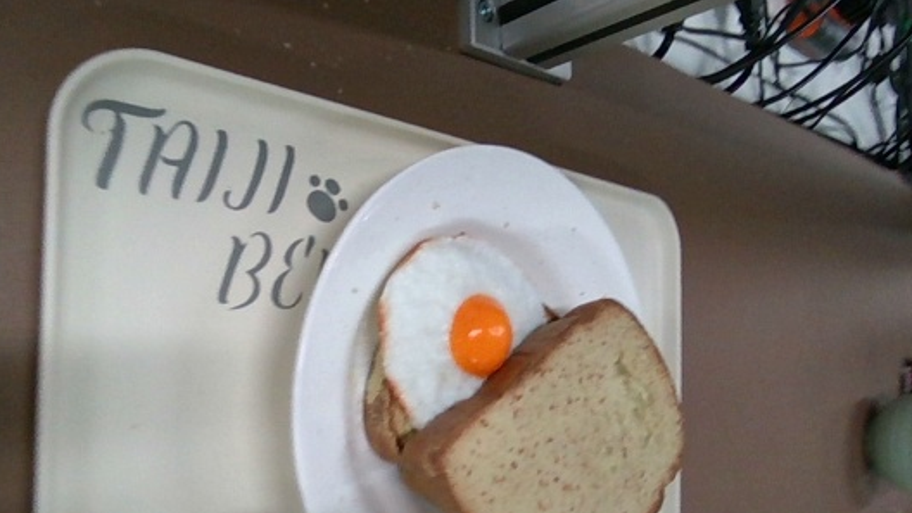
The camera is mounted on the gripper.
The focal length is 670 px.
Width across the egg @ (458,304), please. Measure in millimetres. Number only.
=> 63
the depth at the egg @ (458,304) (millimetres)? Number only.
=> 294
